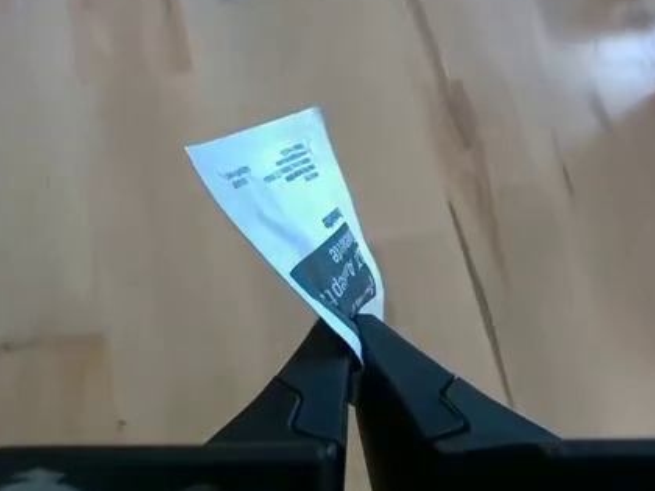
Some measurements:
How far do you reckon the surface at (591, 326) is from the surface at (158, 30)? 0.204 m
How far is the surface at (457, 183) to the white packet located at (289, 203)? 0.117 m
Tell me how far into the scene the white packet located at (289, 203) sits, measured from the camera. 0.104 m
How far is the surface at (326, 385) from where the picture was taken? 0.072 m
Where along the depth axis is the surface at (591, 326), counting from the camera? 0.198 m
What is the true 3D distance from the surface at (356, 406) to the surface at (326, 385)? 0.024 m
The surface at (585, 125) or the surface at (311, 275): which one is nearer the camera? The surface at (311, 275)
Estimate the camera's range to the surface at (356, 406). 0.093 m
